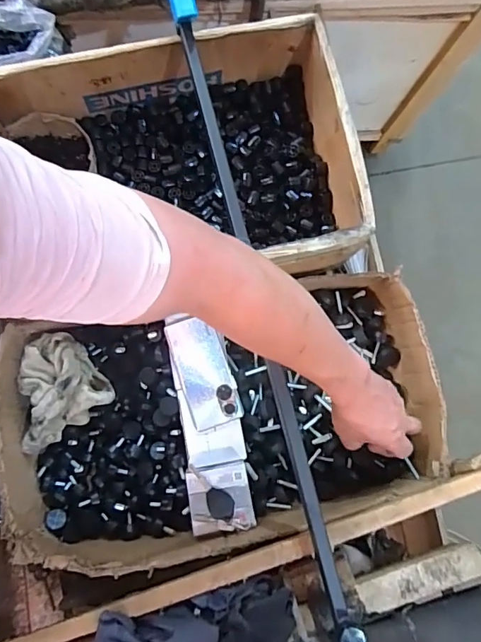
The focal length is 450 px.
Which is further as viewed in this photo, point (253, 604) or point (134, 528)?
point (134, 528)

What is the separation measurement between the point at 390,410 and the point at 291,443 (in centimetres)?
14.0

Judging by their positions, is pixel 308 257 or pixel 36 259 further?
pixel 308 257

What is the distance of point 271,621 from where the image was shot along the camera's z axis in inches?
21.62

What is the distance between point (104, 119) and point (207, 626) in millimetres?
748

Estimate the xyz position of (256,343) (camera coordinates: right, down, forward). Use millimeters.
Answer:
(14, 22, 442)

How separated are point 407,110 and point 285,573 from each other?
1231 millimetres

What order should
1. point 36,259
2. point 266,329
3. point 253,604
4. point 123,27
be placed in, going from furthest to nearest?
point 123,27 > point 253,604 > point 266,329 > point 36,259

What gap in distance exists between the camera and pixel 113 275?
0.31 meters

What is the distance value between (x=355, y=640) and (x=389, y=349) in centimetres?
38.2

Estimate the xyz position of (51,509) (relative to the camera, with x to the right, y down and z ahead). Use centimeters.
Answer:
(-27.6, 27.2, 65.4)

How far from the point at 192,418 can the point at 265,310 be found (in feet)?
1.04

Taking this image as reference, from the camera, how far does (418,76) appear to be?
1.15 m

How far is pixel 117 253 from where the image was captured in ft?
1.00

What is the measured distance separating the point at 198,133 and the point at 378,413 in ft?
1.69

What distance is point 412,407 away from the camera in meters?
0.69

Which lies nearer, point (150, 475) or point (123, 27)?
point (150, 475)

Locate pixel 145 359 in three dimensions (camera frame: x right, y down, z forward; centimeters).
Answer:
(-14.5, 5.8, 68.4)

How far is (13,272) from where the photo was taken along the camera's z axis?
0.777 ft

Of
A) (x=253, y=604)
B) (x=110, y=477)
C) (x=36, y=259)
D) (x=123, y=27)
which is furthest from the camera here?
(x=123, y=27)

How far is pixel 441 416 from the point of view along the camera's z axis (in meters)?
0.63

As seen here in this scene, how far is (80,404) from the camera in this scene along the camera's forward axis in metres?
0.63

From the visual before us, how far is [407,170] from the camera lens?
1.57 m
